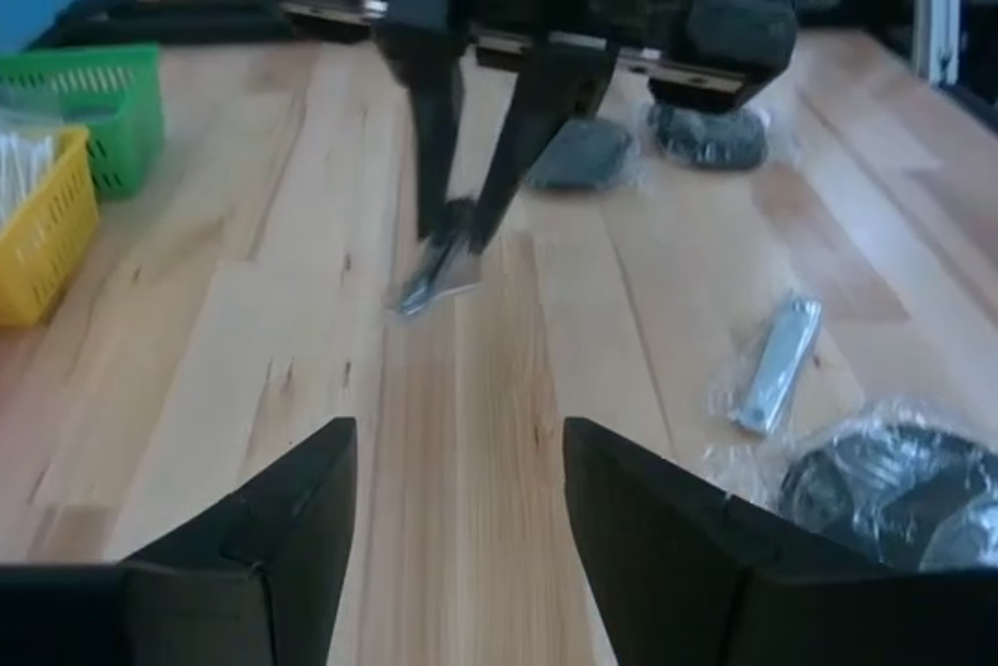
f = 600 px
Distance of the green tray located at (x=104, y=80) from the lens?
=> about 0.418m
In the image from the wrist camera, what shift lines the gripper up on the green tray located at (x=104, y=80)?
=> left: 0.230m; up: 0.083m
